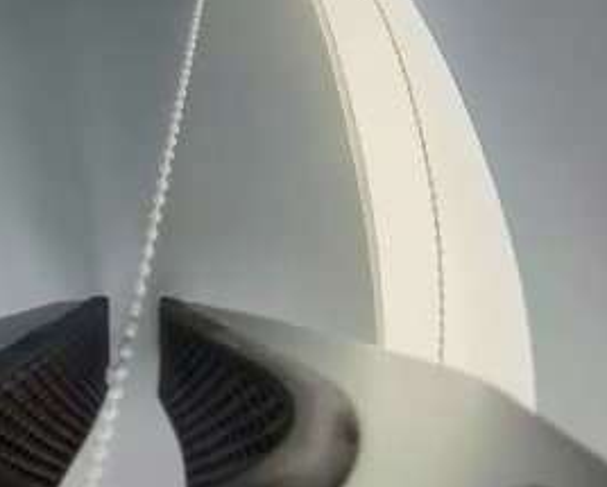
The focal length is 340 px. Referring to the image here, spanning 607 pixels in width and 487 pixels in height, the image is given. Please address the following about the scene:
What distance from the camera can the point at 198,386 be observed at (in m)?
0.094

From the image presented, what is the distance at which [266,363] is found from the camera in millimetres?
77

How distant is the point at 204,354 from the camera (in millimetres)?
88

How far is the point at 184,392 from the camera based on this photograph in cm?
10.0

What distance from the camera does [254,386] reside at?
0.076 meters
